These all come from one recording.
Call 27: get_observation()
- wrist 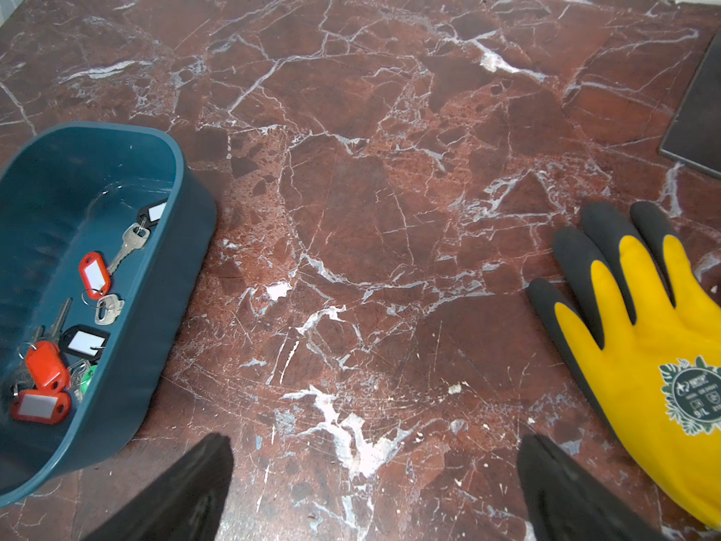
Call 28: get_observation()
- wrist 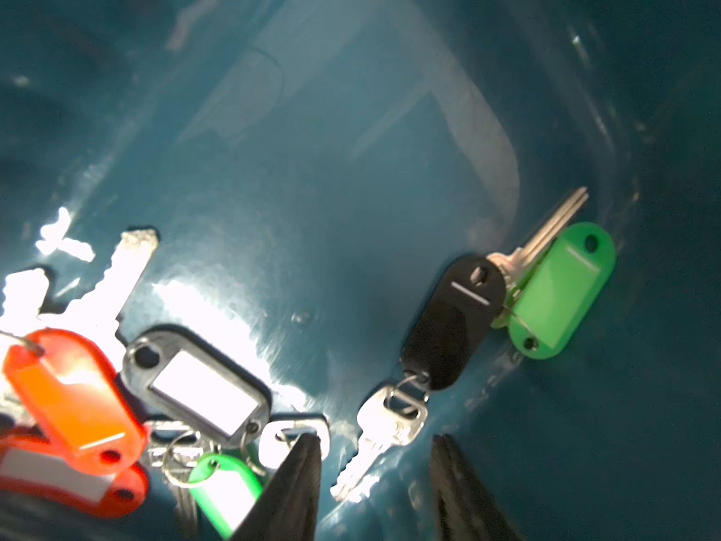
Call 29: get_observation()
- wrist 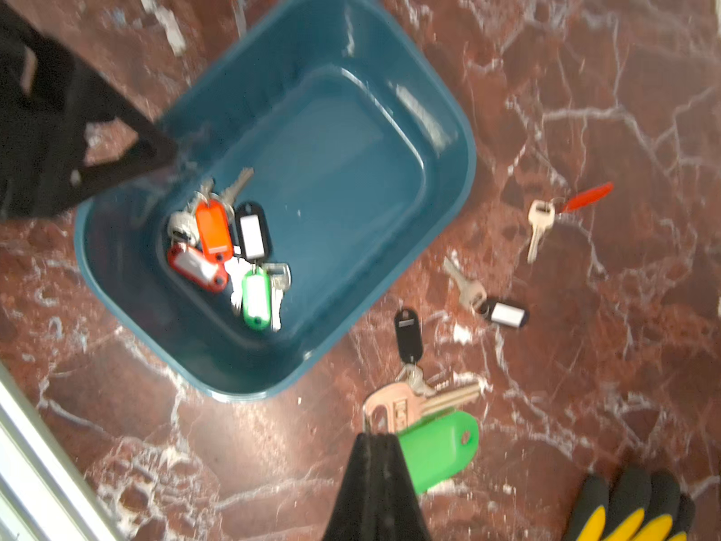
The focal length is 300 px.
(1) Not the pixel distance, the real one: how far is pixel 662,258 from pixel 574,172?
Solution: roughly 13.0 cm
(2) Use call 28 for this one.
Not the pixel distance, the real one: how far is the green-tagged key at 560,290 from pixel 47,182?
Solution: roughly 14.9 cm
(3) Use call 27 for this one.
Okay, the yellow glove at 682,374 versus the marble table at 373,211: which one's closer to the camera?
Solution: the yellow glove
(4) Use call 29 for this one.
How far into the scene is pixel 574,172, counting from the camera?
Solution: roughly 28.0 cm
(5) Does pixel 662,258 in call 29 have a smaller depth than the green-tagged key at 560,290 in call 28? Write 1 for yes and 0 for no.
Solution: 0
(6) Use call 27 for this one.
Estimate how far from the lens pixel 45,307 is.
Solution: roughly 28.6 cm
